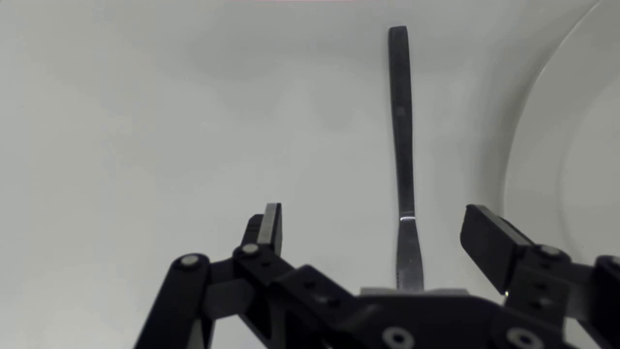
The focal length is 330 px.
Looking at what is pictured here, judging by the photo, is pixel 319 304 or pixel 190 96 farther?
pixel 190 96

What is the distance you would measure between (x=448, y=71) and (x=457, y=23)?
26mm

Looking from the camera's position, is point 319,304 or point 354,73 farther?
point 354,73

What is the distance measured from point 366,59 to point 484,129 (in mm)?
82

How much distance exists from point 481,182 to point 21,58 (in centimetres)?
27.9

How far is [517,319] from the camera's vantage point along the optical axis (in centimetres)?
7.5

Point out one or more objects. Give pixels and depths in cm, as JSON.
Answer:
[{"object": "knife", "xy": [402, 126], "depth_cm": 19.6}]

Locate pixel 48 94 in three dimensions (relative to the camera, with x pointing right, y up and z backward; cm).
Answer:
(-14.9, 4.6, -19.3)

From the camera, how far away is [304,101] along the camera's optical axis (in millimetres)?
195

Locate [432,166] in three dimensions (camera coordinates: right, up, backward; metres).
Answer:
(0.078, 0.004, -0.201)

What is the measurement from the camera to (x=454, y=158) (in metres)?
0.201

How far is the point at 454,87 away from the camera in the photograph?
7.64 inches

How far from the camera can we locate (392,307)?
0.270 feet

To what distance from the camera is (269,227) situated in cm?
13.1

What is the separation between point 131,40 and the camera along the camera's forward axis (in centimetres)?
18.8

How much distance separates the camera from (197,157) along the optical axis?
0.199m

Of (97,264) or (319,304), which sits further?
(97,264)
